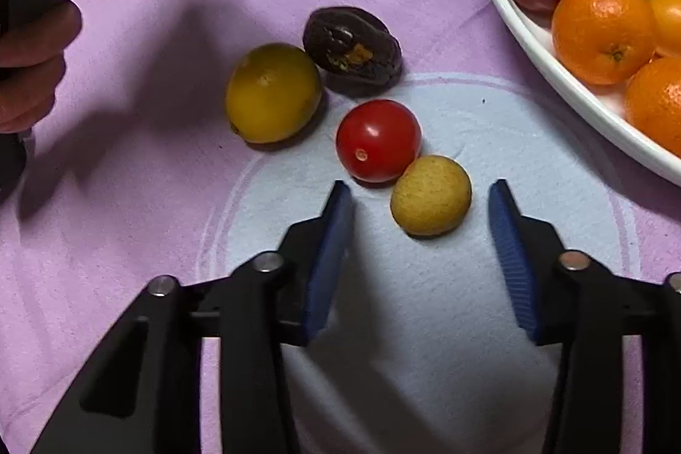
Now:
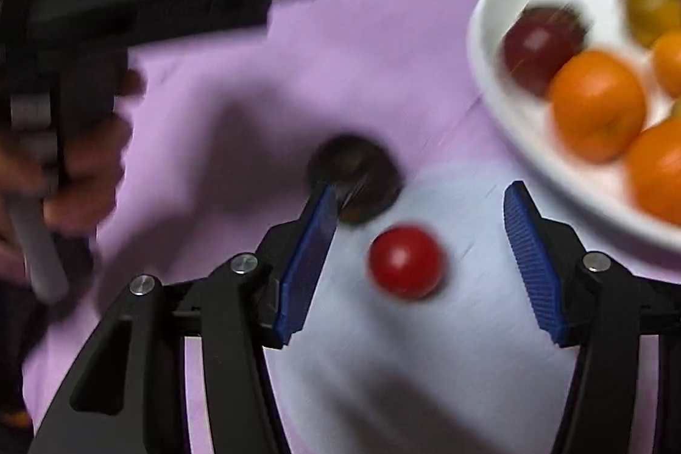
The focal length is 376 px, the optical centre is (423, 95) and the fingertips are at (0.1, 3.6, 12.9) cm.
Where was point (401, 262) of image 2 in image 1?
[375, 136]
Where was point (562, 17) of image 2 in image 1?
out of view
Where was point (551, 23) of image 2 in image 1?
out of view
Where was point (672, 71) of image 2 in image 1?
[672, 28]
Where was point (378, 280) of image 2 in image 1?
[349, 159]
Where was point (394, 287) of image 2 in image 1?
[367, 167]
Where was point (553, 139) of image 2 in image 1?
[557, 52]
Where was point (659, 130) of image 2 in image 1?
[668, 63]
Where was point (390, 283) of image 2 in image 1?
[363, 161]
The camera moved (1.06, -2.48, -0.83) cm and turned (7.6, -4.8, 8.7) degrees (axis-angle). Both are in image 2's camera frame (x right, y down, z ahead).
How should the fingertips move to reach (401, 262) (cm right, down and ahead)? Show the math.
In image 1: (375, 136)
Lens distortion: too large to triangulate
Depth by eye ≈ 12.4 cm
Right of the camera ≈ -0.8 cm
Down from the camera ≈ 5.9 cm
From the fingertips = (right, down, depth) - fingertips = (-0.8, 5.9, 12.4) - (0.1, 3.6, 12.9) = (-0.9, 2.3, -0.5) cm
Between the fingers? no
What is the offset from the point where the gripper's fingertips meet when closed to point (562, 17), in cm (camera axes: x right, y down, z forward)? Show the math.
In image 1: out of view, so can't triangulate
Depth by eye ≈ 19.4 cm
Right of the camera ≈ 7.7 cm
Down from the camera ≈ -4.3 cm
From the fingertips = (right, down, depth) - fingertips = (7.7, -4.3, 19.4) - (0.1, 3.6, 12.9) = (7.6, -7.9, 6.5) cm
Between the fingers? no
